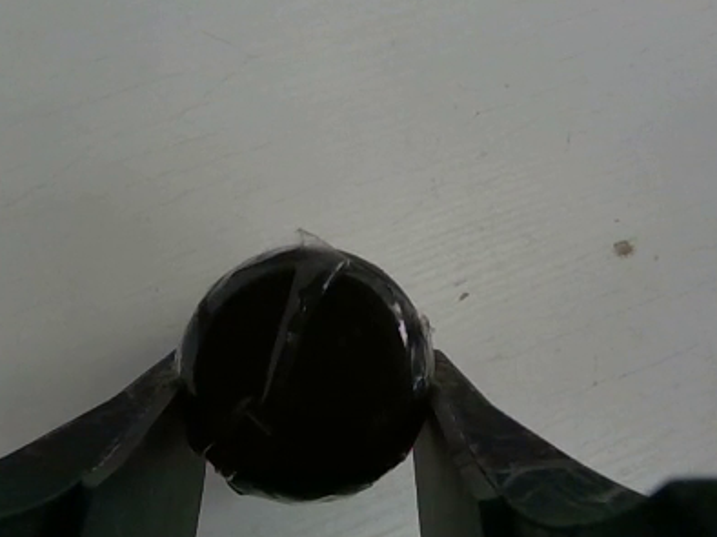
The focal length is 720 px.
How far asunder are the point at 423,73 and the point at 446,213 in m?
0.05

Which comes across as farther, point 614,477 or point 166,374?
point 614,477

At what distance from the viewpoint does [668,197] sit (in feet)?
0.78

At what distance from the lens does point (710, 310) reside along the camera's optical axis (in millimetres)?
234

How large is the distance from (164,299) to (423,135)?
9.5 centimetres

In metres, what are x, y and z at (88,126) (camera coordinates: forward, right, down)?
(0.216, -0.083, -0.043)

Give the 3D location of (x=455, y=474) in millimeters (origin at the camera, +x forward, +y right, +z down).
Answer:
(89, 12, 26)

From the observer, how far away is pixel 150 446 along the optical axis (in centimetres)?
9.7

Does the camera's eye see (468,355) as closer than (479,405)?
No

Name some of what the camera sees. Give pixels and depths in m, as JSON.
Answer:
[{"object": "round black cap", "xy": [302, 372], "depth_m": 0.117}]

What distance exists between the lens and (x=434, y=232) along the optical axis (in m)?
0.23

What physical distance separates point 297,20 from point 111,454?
17.4 cm

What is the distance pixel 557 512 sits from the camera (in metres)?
0.07

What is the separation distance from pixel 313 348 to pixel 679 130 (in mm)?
177

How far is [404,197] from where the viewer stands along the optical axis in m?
0.23

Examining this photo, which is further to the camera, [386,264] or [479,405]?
[386,264]

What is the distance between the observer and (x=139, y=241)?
0.21 metres

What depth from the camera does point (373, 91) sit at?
0.23 metres
